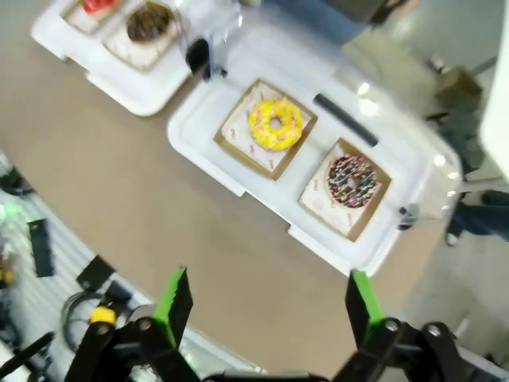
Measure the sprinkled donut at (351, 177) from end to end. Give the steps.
Actual size ~ 9.3 cm
Edge pixels: (347, 207), (355, 155)
Apparent size = sqrt((355 - 347)**2 + (207 - 155)**2) = 53 px
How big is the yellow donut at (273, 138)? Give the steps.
Actual size ~ 9.2 cm
Edge pixels: (250, 126), (302, 123)
Apparent size = sqrt((302 - 250)**2 + (126 - 123)**2) = 52 px
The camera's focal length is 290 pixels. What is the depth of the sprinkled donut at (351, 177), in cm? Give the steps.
Distance from the camera = focal length * actual size / apparent size = 290 * 9.3 / 53 = 50.9 cm
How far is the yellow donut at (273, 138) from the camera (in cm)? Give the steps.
Distance from the camera = focal length * actual size / apparent size = 290 * 9.2 / 52 = 51.3 cm
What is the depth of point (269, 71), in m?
0.509
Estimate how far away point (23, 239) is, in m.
0.593
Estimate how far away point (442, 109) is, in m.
1.545
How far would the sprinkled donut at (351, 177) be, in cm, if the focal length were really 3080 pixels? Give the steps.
Distance from the camera = focal length * actual size / apparent size = 3080 * 9.3 / 53 = 540.5 cm
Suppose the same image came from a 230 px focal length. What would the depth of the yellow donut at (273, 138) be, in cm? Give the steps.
Distance from the camera = focal length * actual size / apparent size = 230 * 9.2 / 52 = 40.7 cm
